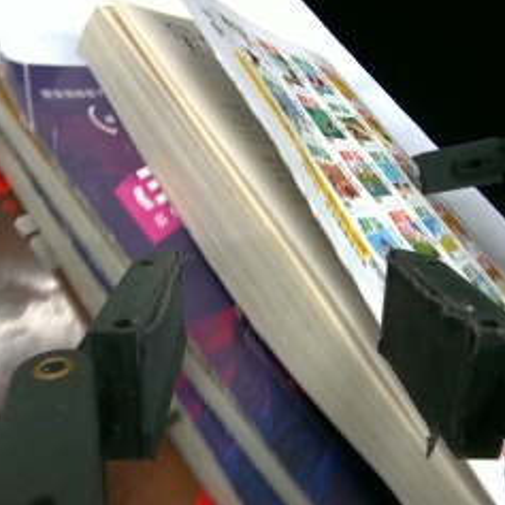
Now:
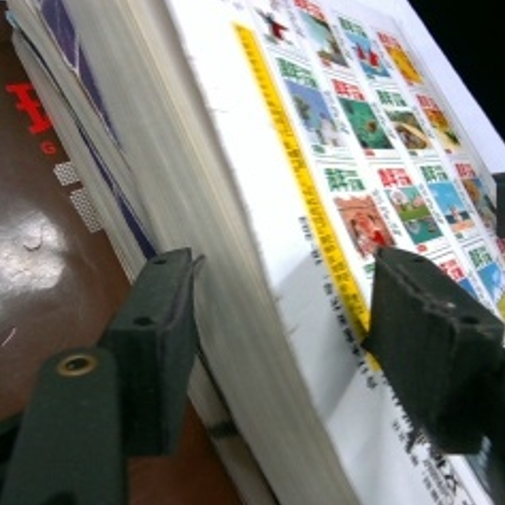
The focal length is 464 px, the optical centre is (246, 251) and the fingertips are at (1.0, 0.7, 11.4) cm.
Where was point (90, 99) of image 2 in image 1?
[47, 152]
